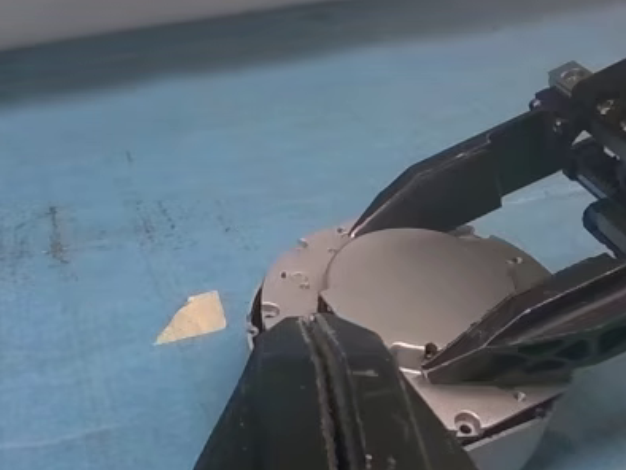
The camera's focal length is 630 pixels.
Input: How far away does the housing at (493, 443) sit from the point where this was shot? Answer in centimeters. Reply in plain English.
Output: Relative to the camera, the housing at (493, 443) sits at a depth of 16.1 centimeters.
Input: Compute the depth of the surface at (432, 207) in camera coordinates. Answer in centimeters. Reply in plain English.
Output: Looking through the camera, the surface at (432, 207) is about 20.5 centimeters away.
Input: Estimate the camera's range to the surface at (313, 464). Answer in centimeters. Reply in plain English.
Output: The range from the camera to the surface at (313, 464) is 6.4 centimeters.
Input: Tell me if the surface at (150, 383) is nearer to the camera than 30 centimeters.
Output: yep
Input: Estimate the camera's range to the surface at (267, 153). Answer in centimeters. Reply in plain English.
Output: From where the picture was taken, the surface at (267, 153) is about 35.3 centimeters away.
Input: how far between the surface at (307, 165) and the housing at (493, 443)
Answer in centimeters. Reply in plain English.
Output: The 3D distance between the surface at (307, 165) and the housing at (493, 443) comes to 20.5 centimeters.
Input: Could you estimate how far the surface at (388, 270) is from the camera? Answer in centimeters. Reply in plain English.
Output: Relative to the camera, the surface at (388, 270) sits at a depth of 18.9 centimeters.
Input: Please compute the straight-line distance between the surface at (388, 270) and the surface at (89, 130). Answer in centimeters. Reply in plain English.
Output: distance from the surface at (388, 270) to the surface at (89, 130) is roughly 26.4 centimeters
